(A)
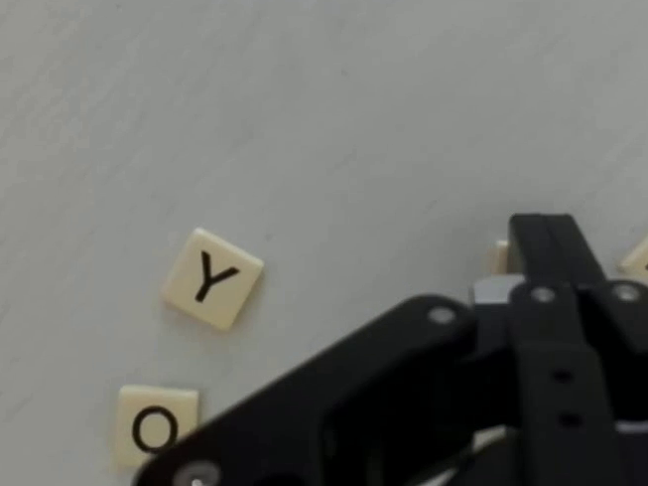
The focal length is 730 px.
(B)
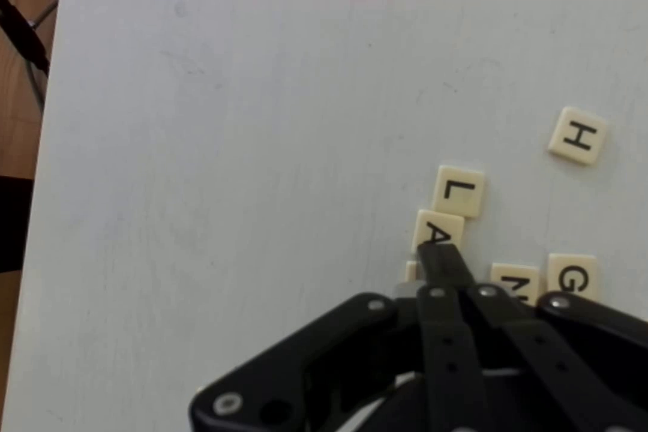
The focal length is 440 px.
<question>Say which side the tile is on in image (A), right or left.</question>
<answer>left</answer>
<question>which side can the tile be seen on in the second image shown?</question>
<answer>right</answer>
